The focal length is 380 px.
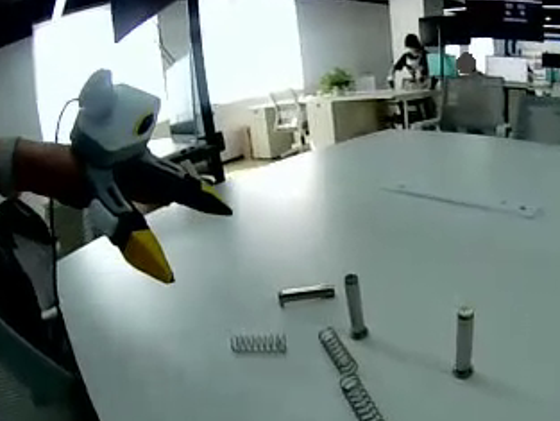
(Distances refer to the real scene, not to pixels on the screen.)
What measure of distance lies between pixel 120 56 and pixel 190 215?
3.817 metres

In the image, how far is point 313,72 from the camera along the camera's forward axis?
4.998 meters

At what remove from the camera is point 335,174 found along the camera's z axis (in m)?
0.838

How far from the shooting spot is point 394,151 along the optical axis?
0.972 meters

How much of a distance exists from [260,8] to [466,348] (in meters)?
5.075

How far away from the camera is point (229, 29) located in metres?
4.398

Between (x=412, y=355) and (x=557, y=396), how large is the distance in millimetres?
123

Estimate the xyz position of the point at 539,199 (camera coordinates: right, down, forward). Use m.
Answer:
(0.420, -0.031, 0.521)

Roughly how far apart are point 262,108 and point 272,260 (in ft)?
14.238

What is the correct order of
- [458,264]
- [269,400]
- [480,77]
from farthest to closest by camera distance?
[480,77]
[458,264]
[269,400]

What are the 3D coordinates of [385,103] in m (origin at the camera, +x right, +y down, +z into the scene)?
(1.093, -1.203, 3.962)

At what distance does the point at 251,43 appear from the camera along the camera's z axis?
457.2 centimetres

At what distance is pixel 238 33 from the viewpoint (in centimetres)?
446.8

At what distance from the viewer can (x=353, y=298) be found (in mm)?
306

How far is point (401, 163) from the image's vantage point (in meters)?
0.833

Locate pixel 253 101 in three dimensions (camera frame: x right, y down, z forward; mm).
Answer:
(-400, -1402, 4803)

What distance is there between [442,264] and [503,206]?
21.0 centimetres

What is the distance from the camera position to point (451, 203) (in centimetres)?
56.7

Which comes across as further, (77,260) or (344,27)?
(344,27)

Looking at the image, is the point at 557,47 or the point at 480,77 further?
the point at 557,47

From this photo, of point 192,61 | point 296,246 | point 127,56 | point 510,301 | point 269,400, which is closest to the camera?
point 269,400

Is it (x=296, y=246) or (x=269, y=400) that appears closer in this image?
(x=269, y=400)

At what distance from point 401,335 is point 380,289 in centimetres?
8.0
